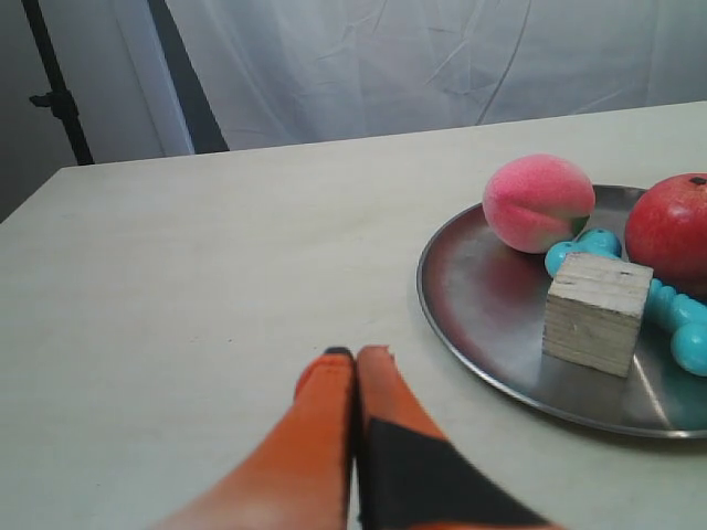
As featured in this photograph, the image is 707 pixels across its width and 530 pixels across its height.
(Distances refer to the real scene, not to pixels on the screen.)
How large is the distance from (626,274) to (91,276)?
42.5cm

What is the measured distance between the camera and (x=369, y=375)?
0.100 meters

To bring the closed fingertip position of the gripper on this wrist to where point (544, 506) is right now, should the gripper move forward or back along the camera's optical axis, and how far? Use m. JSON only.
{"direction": "forward", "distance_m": 0.147}

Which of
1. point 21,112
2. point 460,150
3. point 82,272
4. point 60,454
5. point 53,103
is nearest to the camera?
point 60,454

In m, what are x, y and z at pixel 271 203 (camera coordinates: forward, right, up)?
(0.561, -0.083, 0.038)

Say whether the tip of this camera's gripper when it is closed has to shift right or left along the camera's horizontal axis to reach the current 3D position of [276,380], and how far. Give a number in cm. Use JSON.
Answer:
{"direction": "left", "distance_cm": 5.0}

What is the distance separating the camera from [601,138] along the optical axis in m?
0.595

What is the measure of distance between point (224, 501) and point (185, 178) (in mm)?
613

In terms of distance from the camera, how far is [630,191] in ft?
1.524

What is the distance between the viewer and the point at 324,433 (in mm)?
81

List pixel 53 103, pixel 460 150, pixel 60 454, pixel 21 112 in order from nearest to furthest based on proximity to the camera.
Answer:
pixel 60 454, pixel 460 150, pixel 53 103, pixel 21 112

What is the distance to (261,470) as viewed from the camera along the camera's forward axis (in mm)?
70

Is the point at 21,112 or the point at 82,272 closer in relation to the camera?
the point at 82,272

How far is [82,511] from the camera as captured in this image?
294mm

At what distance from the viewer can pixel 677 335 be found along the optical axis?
0.320m

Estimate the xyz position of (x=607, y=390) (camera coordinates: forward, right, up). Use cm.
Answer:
(31.4, 14.6, -8.6)

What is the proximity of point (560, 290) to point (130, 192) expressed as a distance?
487mm

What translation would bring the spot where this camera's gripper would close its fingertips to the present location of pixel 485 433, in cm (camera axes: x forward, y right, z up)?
(18.4, 7.3, -7.5)

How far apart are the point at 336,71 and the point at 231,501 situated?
76.9cm

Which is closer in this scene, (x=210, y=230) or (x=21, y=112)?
(x=210, y=230)

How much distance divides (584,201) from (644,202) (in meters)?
0.038

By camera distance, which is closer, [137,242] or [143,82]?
[137,242]

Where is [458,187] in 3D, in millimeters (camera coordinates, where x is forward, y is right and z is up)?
(542, 107, 53)

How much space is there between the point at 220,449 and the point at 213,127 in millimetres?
698

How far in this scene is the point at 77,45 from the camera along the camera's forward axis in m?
0.931

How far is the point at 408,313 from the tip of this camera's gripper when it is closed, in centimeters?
27.8

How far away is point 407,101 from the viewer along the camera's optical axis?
0.794 m
